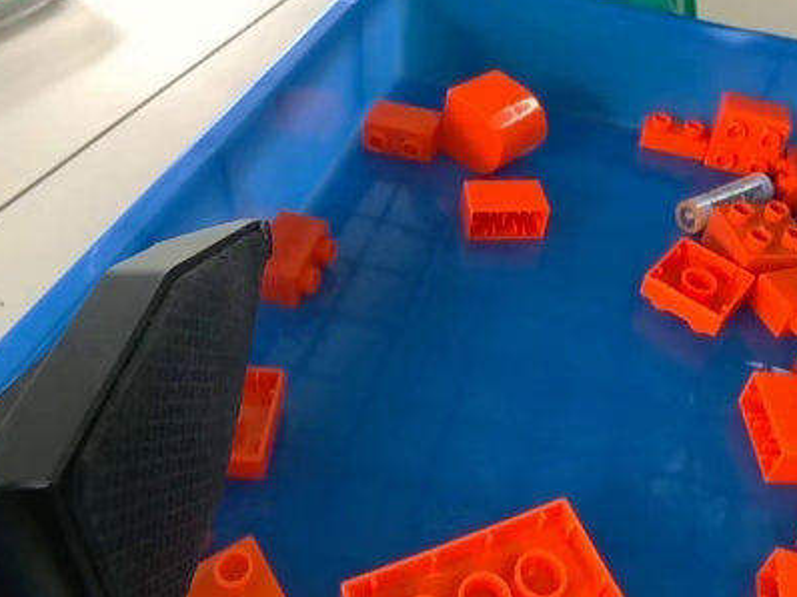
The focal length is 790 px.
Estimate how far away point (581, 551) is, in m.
0.190
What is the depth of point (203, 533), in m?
0.077
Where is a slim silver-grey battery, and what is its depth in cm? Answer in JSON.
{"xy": [693, 213], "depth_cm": 30.5}
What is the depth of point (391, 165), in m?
0.324
